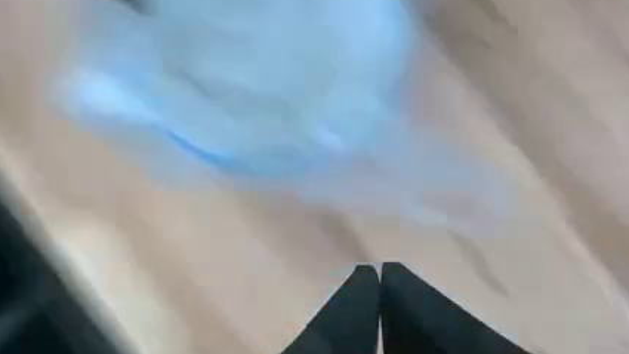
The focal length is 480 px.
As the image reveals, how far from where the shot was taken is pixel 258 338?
0.824ft

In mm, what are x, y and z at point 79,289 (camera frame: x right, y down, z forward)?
(-131, 63, 267)

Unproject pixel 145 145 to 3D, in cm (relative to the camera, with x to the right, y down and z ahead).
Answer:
(-9.0, -1.6, 26.0)

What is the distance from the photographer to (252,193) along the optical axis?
0.251 m

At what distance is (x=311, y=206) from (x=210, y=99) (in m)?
0.077

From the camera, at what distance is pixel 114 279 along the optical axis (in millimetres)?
265

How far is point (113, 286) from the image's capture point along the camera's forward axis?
0.869 feet

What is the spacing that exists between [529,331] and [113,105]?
24.4cm

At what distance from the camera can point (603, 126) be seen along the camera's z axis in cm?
22.6

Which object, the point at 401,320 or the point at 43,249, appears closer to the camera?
the point at 401,320

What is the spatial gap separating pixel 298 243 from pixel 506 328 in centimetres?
11.2

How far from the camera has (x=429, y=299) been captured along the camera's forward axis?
0.275 ft

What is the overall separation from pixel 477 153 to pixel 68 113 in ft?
0.710

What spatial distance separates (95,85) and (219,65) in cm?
7.0

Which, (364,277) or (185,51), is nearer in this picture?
(364,277)

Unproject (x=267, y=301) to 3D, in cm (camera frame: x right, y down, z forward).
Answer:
(-2.5, 6.5, 25.0)

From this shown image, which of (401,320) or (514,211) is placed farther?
(514,211)

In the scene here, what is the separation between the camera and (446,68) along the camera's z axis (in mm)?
236

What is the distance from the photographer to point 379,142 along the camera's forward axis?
0.242 meters

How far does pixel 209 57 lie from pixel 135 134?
0.057 metres

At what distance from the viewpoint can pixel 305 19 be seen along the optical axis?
0.809 ft
